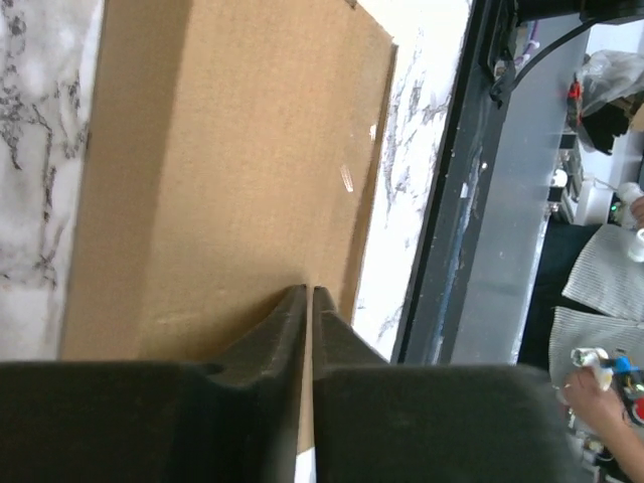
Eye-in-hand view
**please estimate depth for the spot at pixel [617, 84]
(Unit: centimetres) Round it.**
153

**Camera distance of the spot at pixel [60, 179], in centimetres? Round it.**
12

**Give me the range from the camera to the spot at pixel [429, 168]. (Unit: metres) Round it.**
0.34

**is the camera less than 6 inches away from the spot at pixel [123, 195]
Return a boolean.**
true

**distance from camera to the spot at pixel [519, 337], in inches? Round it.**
32

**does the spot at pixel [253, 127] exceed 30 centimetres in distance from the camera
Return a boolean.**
false

